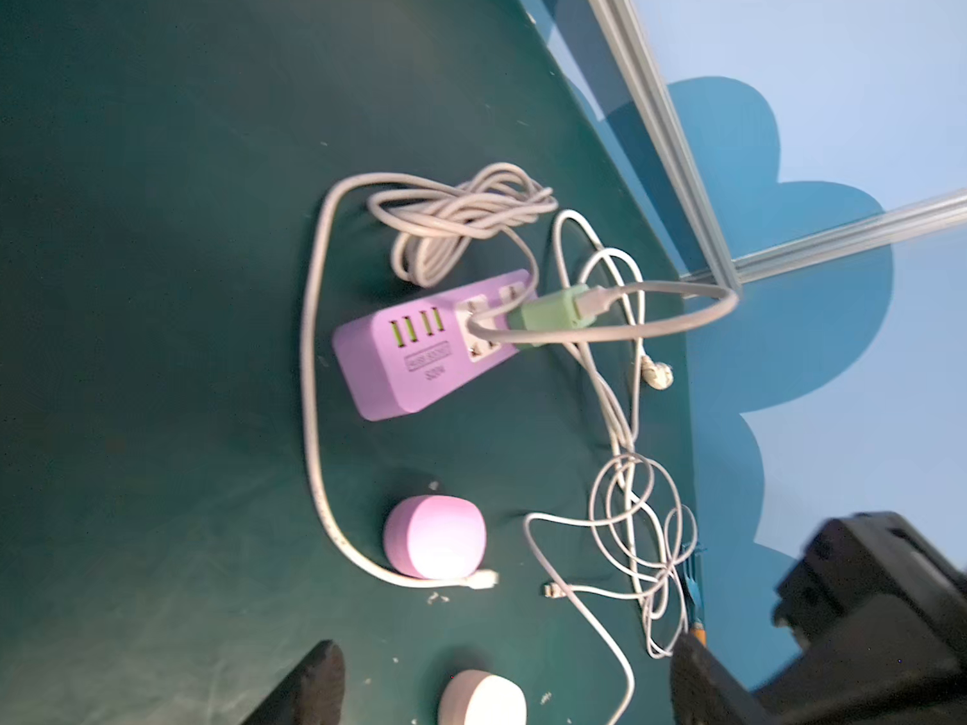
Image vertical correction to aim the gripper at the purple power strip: up
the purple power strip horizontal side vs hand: left
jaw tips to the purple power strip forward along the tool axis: 0.134 meters
